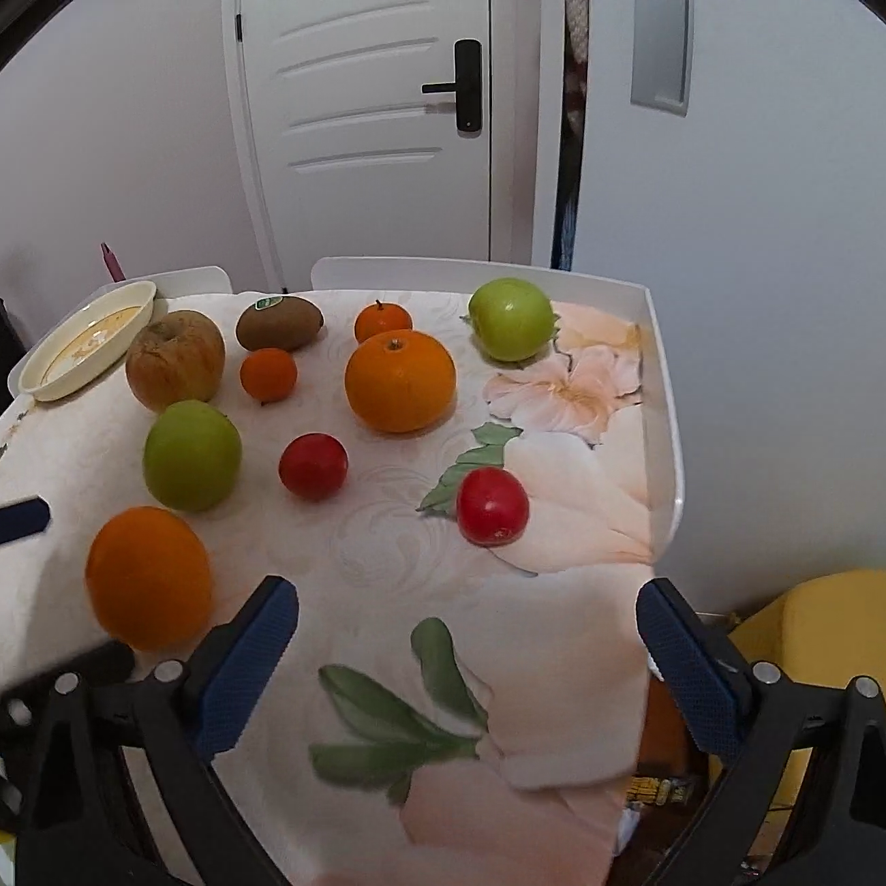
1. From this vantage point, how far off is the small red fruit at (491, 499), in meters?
Maybe 0.164 meters.
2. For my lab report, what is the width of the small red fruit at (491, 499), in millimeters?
My estimate is 29 millimeters.
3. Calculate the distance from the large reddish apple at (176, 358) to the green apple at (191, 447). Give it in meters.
About 0.083 meters apart.
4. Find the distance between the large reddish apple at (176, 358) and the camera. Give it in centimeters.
The camera is 20.0 centimeters from the large reddish apple at (176, 358).
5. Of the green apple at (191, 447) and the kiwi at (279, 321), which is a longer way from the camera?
Looks like the kiwi.
